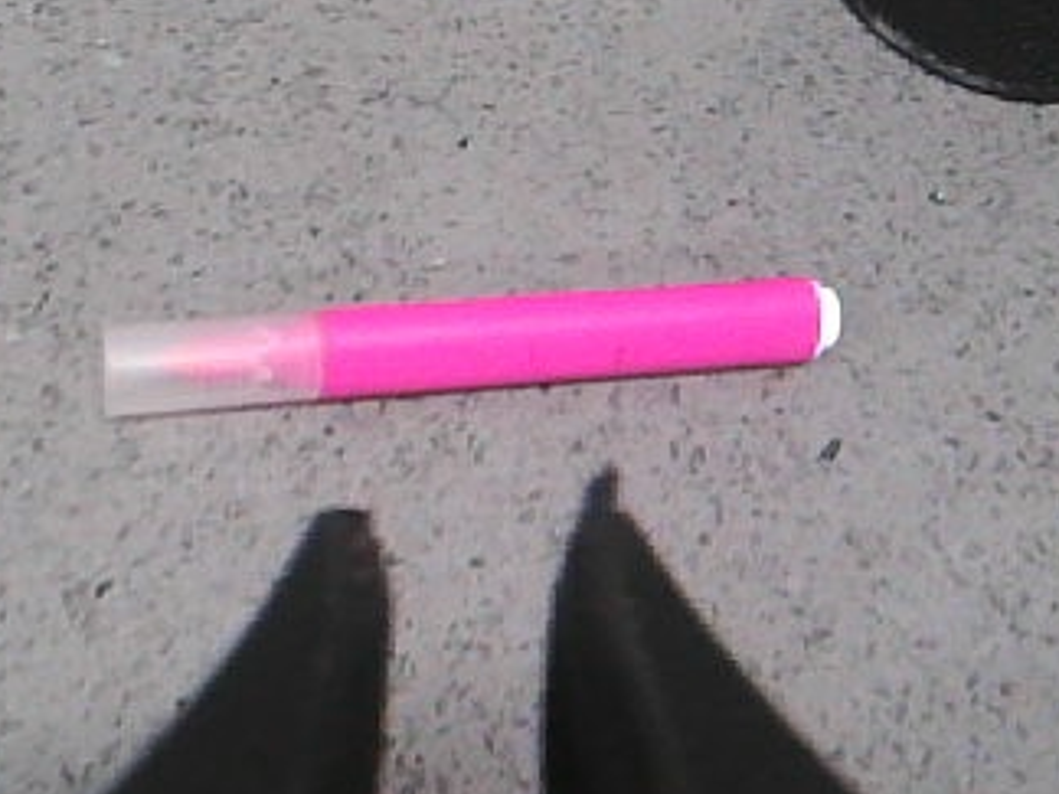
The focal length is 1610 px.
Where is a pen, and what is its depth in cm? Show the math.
Location: (537, 338)
Opposite edges: (106, 371), (839, 314)
Span in the image = √((839 - 106)² + (371 - 314)²) = 735 px
Physical span ≈ 13.0 cm
Distance from the camera = focal length · physical span / span in the image = 1610 · 13.0 / 735 = 28.5 cm
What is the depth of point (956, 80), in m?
0.354
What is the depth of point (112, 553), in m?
0.252
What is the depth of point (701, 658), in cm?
9.0
